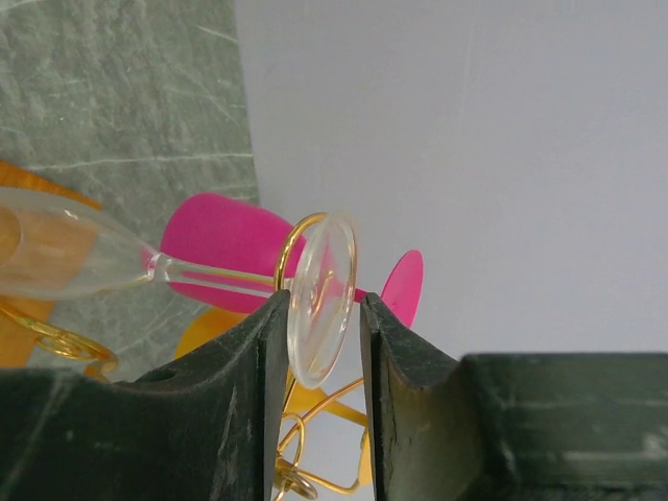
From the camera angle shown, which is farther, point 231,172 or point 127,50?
point 231,172

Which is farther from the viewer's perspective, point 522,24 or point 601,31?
point 522,24

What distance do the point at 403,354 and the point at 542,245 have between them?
0.410 m

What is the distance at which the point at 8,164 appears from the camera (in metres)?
0.326

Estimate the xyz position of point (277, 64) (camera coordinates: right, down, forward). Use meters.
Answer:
(-0.080, -0.227, 0.507)

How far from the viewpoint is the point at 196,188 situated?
0.523 metres

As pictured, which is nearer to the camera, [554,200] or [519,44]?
[519,44]

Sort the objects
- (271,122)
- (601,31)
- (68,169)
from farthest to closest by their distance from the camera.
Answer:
1. (271,122)
2. (68,169)
3. (601,31)

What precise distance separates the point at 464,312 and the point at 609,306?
15.9 cm

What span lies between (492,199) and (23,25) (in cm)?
45.4

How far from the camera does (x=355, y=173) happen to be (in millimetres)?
523

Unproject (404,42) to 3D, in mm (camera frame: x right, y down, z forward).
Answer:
(64, -209, 416)

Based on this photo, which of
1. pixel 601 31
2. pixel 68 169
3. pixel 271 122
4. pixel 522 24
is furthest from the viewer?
pixel 271 122

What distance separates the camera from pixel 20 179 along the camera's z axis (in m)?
0.334

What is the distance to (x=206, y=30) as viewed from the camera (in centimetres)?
47.3

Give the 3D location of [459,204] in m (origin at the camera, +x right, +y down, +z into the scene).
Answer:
(0.134, -0.050, 0.467)

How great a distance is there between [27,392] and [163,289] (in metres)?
0.527

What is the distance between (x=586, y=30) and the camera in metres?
0.336

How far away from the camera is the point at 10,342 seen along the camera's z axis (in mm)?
360

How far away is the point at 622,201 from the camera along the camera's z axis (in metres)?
0.381

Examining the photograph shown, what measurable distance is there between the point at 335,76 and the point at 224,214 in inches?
10.63

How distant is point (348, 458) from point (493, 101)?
0.509 metres

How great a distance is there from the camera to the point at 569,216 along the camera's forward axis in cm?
41.1
